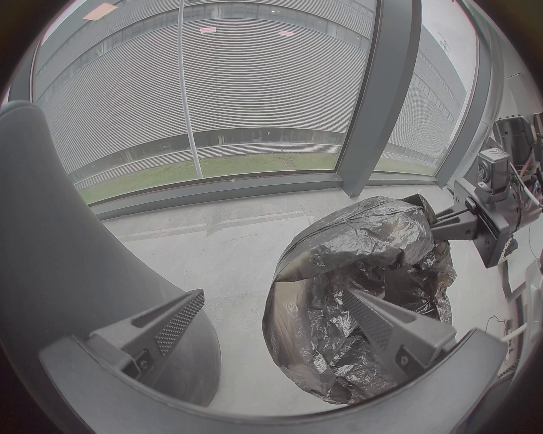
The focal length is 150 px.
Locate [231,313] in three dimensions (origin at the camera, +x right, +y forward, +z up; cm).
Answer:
(-9.8, 30.6, -22.8)

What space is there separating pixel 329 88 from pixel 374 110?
187 mm

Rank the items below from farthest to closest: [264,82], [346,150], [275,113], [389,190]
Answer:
[389,190] → [346,150] → [275,113] → [264,82]

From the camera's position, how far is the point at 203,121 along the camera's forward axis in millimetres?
400

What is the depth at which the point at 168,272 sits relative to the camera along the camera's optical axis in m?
0.35

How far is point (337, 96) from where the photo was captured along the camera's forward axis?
1.413 ft

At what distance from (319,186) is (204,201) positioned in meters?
0.49

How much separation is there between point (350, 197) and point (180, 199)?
28.57 inches

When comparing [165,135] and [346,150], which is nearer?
[165,135]

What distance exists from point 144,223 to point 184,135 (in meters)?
0.35

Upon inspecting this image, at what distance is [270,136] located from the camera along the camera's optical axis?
50.3cm

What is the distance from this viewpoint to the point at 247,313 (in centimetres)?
31.1

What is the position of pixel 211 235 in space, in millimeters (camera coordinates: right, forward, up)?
(-193, 447, -55)

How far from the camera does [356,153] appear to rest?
1.771ft

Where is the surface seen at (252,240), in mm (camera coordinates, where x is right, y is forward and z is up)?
(-60, 449, -68)

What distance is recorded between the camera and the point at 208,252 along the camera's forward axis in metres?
0.41

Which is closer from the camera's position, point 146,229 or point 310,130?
point 146,229

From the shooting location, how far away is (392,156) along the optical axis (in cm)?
69.1

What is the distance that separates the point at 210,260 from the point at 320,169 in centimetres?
60.3

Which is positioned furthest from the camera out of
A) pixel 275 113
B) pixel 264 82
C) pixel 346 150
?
pixel 346 150

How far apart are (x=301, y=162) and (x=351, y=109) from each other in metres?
0.32

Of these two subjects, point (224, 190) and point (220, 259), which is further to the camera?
point (224, 190)

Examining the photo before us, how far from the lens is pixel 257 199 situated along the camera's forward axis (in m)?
0.57
